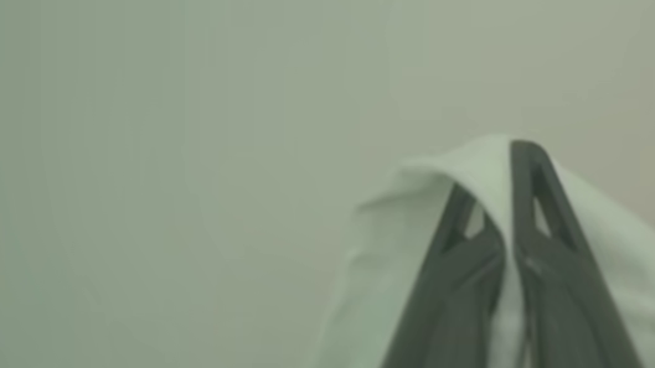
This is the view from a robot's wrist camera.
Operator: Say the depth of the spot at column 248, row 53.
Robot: About 317 millimetres
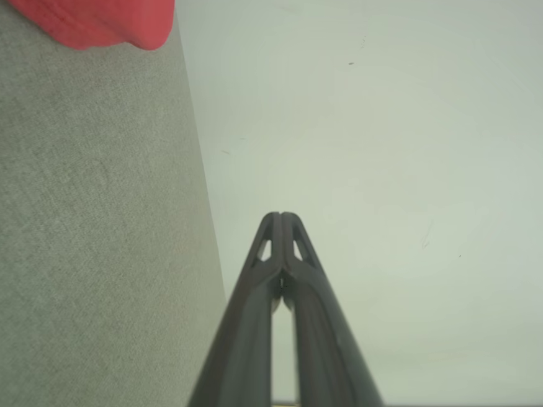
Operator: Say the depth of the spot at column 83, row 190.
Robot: About 183 millimetres
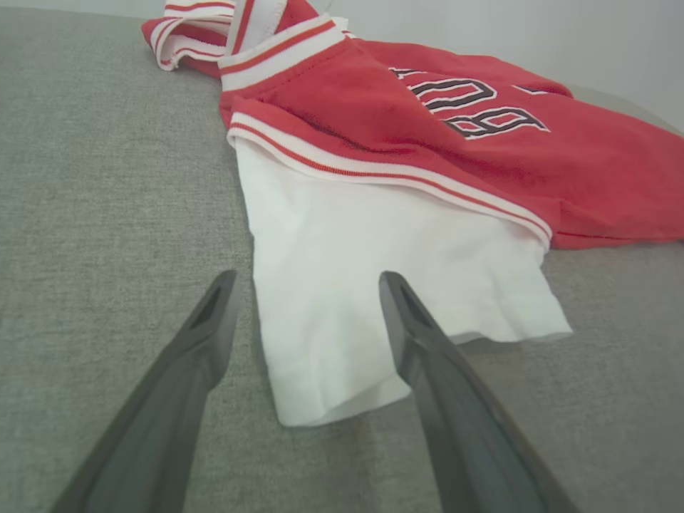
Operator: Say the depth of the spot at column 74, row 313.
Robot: About 104 millimetres
